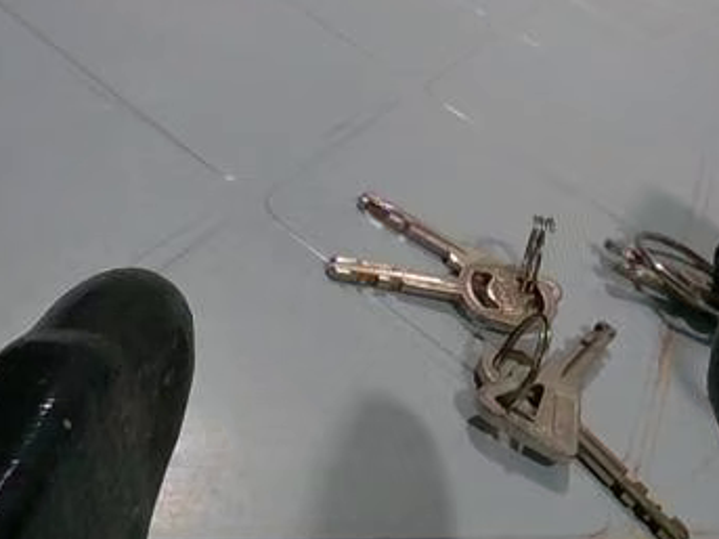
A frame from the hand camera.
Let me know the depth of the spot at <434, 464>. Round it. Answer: 17 centimetres.
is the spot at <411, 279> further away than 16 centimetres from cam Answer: Yes.
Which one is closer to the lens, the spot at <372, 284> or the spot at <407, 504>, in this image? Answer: The spot at <407, 504>.
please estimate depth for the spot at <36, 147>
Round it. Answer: 20 centimetres.
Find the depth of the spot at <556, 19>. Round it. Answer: 43 centimetres.
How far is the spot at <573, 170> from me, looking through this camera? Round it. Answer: 29 centimetres.
